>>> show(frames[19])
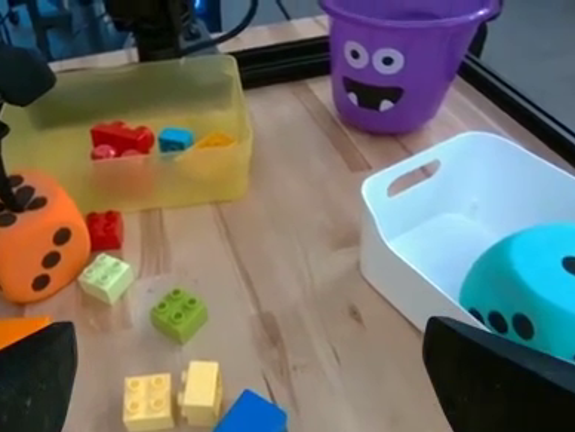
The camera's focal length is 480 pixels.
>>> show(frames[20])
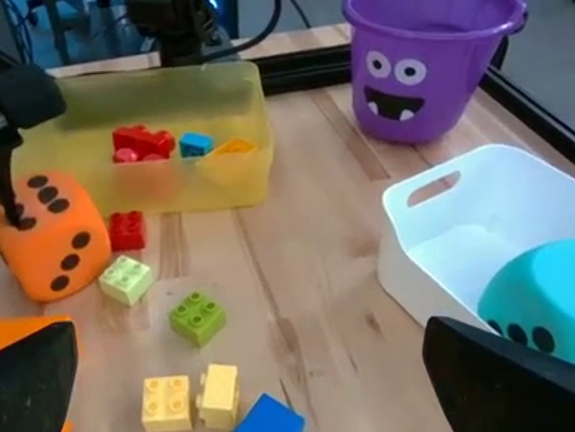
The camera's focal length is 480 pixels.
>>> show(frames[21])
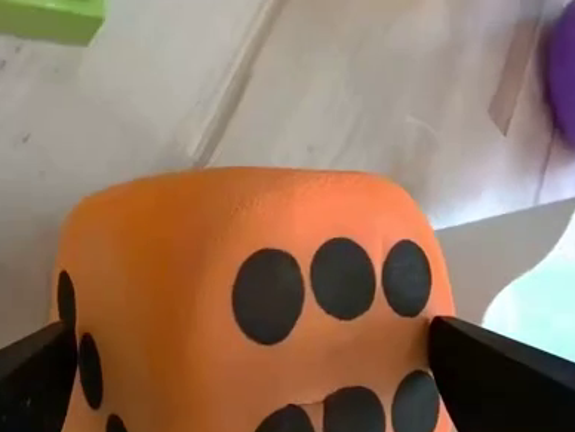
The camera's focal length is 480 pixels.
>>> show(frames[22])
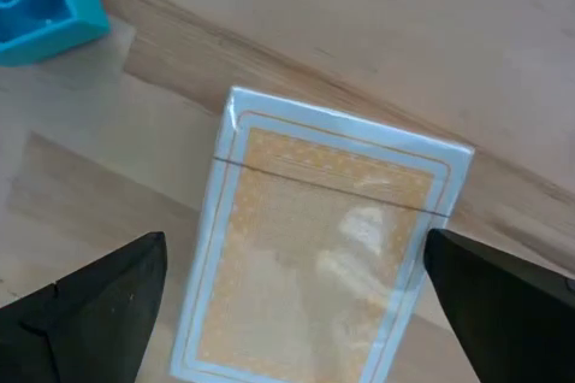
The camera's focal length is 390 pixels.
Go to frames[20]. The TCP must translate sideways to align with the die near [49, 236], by 6 inches left.
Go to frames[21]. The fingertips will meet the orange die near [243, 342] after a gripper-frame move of 0 inches left, 1 inch up and 1 inch back.
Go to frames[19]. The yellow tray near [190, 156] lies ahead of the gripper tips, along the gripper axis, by 13 inches.
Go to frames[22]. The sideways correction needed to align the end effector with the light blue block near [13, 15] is 3 inches left.
